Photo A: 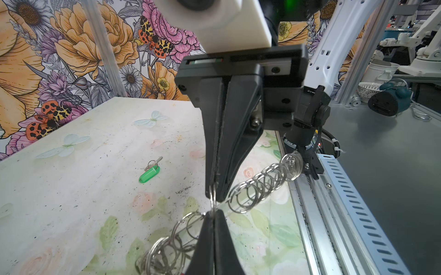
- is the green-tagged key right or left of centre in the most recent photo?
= left
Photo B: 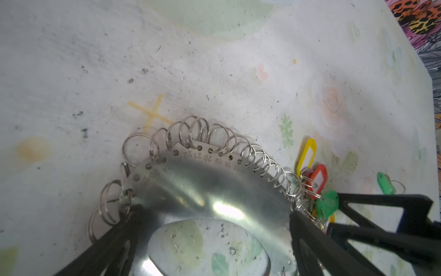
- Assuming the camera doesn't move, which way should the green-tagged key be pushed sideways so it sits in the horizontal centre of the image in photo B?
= left
